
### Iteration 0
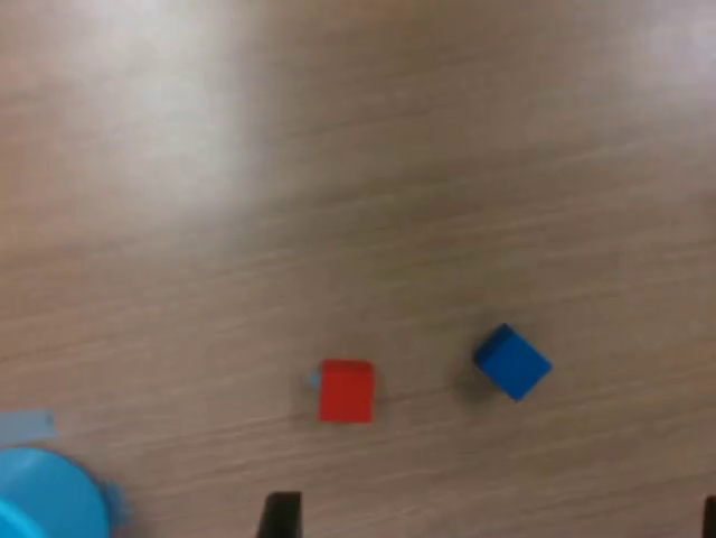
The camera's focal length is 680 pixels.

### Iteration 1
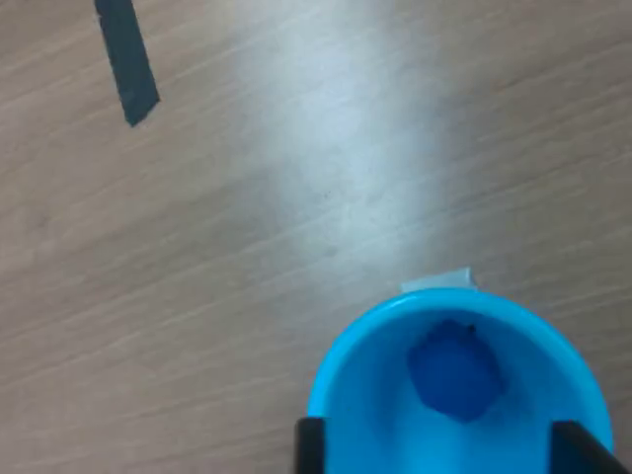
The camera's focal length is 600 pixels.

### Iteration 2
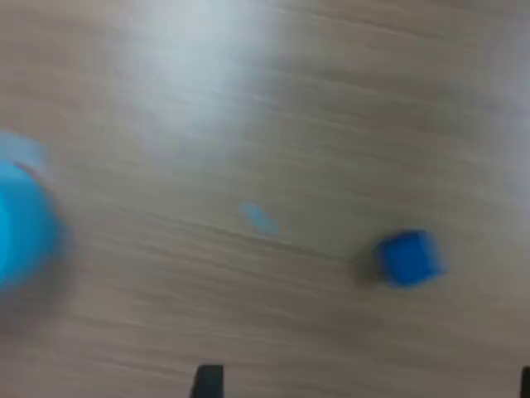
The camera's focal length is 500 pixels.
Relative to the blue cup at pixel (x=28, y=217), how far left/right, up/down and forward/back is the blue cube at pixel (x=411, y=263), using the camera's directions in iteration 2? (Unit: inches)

8.5 in right, then 1.0 in down, then 0.3 in forward

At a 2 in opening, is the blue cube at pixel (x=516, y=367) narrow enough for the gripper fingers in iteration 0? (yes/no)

yes

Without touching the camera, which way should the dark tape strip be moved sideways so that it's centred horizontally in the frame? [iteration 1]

right

